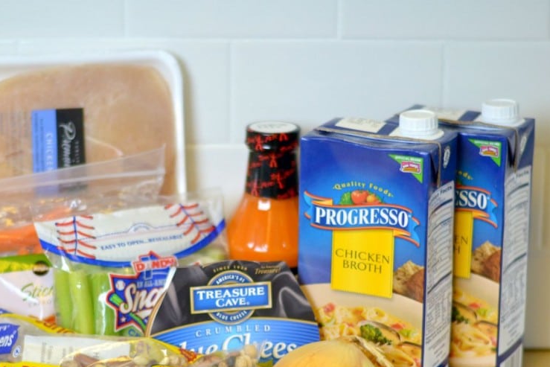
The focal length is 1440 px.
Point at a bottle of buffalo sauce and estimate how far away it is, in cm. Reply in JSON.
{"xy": [268, 197], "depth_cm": 100.7}
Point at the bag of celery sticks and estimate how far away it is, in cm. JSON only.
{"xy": [128, 259], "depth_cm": 102.1}
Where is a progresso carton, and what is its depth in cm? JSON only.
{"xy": [382, 249], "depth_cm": 94.0}
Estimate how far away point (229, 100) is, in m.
1.065
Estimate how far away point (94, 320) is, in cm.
100.0
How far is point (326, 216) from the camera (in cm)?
95.5
